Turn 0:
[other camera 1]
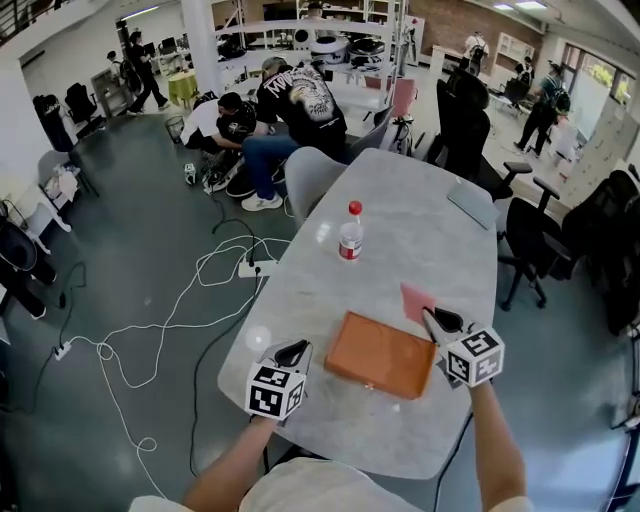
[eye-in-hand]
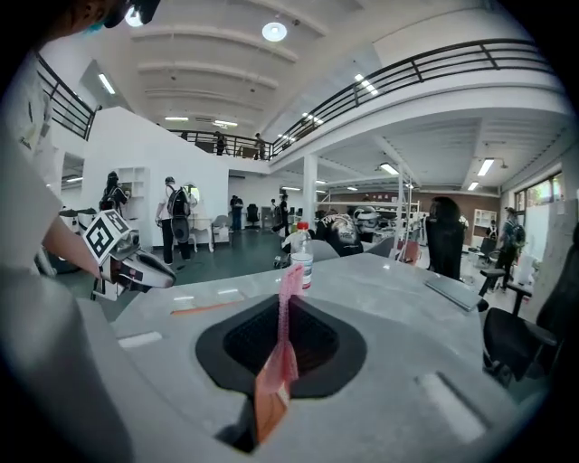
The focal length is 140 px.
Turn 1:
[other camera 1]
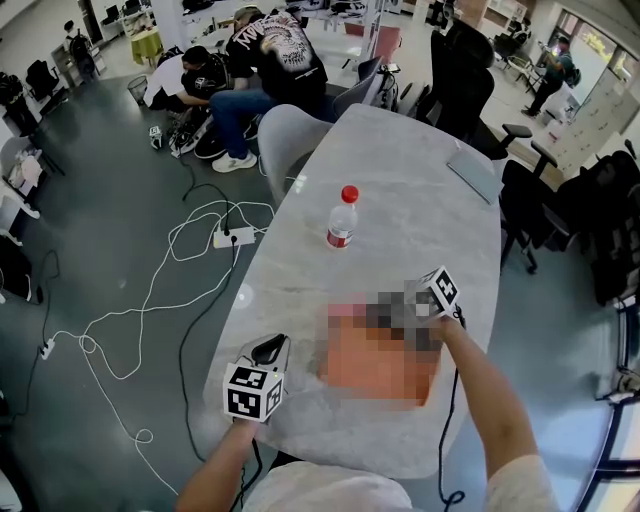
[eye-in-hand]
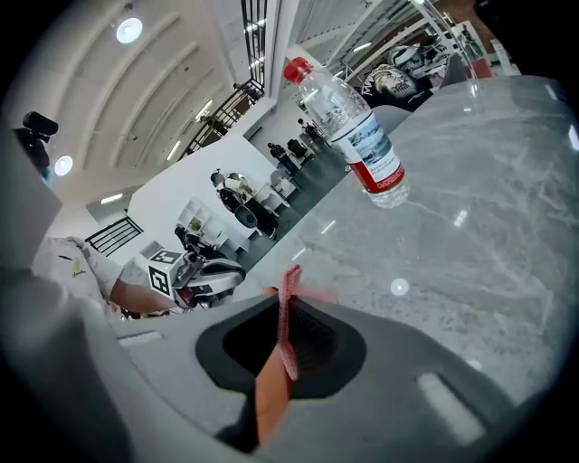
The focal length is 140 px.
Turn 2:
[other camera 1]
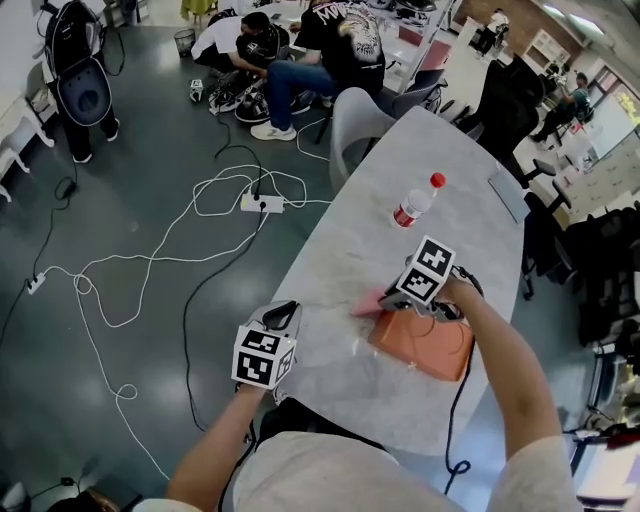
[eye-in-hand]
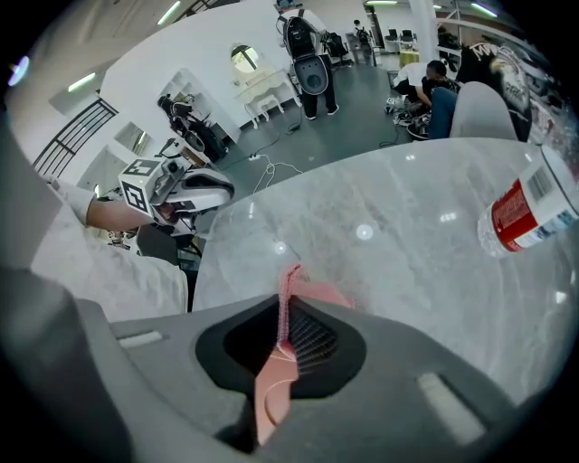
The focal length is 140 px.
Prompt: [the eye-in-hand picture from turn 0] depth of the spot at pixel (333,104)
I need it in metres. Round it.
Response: 2.3

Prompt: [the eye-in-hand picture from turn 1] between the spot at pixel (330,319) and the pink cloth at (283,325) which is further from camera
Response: pink cloth at (283,325)

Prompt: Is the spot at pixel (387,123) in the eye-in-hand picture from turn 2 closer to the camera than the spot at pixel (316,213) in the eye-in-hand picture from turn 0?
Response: Yep

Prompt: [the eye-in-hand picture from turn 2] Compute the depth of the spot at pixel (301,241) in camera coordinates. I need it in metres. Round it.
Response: 0.2

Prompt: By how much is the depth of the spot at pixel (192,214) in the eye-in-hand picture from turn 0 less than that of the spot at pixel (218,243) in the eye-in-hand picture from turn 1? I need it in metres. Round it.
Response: 0.5

